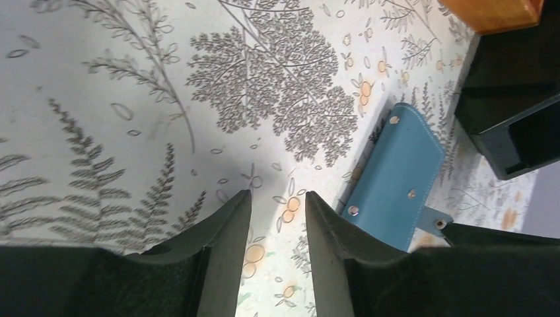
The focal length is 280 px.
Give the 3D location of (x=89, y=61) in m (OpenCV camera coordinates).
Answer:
(-0.070, -0.037, 0.102)

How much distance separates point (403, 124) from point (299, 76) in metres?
0.090

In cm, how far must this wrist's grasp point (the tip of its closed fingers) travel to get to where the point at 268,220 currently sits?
2.1

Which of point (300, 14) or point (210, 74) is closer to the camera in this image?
point (210, 74)

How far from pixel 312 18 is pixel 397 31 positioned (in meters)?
0.086

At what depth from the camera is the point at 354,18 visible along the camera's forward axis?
0.595 feet

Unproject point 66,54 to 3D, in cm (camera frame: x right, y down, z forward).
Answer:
(-7.5, -3.7, 9.8)

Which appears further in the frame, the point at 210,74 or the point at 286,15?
the point at 286,15

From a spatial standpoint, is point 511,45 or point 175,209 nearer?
point 175,209

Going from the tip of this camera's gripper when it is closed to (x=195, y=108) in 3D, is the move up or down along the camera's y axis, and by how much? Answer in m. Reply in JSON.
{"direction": "up", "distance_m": 0.043}

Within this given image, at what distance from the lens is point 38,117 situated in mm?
96

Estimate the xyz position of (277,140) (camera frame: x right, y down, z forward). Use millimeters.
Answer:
(-2, -12, 159)

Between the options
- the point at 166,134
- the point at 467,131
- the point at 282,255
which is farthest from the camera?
the point at 467,131

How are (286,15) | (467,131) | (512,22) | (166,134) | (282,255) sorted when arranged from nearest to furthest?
(166,134)
(286,15)
(282,255)
(512,22)
(467,131)

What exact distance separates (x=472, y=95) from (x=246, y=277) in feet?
0.894

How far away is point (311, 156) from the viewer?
176 mm

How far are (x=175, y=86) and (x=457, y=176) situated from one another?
0.314 metres

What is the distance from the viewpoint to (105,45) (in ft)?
0.342

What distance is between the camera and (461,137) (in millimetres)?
306

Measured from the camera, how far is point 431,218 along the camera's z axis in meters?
0.234

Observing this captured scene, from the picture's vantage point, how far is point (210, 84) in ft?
0.429

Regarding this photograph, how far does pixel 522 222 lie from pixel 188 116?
2.172ft

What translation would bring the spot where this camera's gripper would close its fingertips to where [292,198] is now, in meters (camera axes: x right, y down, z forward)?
(0.009, 0.003, 0.022)

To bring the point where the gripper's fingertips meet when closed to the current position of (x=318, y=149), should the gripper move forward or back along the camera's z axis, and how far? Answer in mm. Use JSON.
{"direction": "forward", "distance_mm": 29}

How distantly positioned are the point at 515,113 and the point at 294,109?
0.680 ft

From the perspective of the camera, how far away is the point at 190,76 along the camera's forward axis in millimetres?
125

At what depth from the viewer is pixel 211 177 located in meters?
0.138
